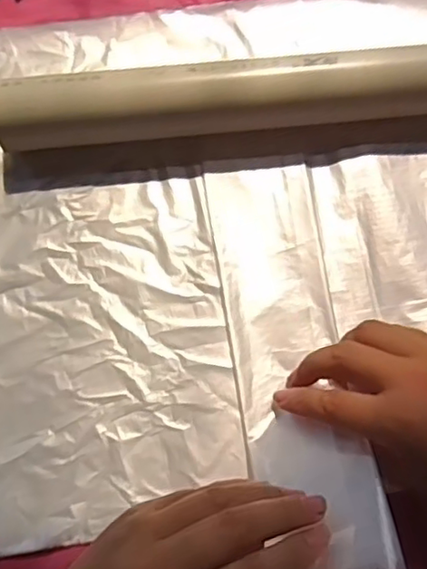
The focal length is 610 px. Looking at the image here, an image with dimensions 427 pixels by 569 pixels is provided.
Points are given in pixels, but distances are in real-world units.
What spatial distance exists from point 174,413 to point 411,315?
5.74 inches

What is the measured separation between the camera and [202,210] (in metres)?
0.366

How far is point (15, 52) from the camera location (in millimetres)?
392

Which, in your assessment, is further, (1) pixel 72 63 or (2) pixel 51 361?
(1) pixel 72 63

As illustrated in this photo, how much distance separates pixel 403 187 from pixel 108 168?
17.7 cm

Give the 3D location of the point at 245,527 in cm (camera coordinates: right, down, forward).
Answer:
(1.3, 10.0, 24.5)

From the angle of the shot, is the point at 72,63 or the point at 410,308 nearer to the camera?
the point at 410,308

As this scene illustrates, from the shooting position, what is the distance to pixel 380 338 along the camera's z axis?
0.296 m

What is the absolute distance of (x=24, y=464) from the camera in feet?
1.094

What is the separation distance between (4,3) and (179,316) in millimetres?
230

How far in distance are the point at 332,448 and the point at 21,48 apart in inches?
11.88

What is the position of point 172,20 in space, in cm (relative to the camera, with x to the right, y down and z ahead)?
(-2.4, -16.4, 39.4)

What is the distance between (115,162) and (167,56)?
7.7 centimetres

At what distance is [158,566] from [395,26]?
341 millimetres

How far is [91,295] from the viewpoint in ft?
1.171

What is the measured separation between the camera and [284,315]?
1.140ft

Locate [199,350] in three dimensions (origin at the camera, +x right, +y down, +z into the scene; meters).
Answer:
(-0.007, 0.038, 0.346)

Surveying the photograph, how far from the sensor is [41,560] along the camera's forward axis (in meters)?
0.322

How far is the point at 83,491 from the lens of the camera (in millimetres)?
328

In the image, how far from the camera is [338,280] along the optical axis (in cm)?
35.2

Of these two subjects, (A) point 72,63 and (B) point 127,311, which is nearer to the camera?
(B) point 127,311
